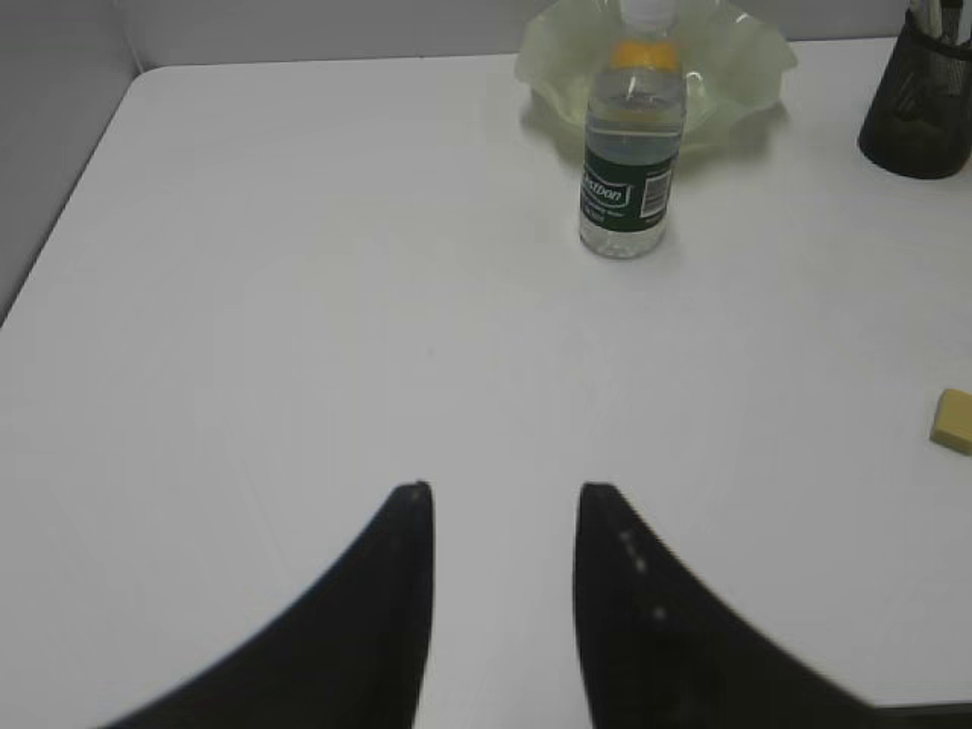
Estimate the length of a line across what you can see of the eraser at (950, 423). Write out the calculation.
Actual size ≈ 3.4 cm
Endpoints: (950, 389), (950, 450)
Apparent size = 450 - 389 = 61 px
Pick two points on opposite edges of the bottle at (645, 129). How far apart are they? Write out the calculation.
Actual size ≈ 5.8 cm
Endpoints: (584, 125), (683, 132)
Apparent size = √((683 - 584)² + (132 - 125)²) = 99 px
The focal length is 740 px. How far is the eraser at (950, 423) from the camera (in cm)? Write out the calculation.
Depth = focal length · actual size / apparent size = 740 · 3.4 / 61 = 41.2 cm
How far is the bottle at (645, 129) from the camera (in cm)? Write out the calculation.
Depth = focal length · actual size / apparent size = 740 · 5.8 / 99 = 43.4 cm
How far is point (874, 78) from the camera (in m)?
0.650
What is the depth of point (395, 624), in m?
0.085
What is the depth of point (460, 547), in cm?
36.6
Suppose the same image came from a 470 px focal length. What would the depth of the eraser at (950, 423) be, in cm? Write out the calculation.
Depth = focal length · actual size / apparent size = 470 · 3.4 / 61 = 26.2 cm
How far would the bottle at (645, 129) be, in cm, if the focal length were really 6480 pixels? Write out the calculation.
Depth = focal length · actual size / apparent size = 6480 · 5.8 / 99 = 379.6 cm
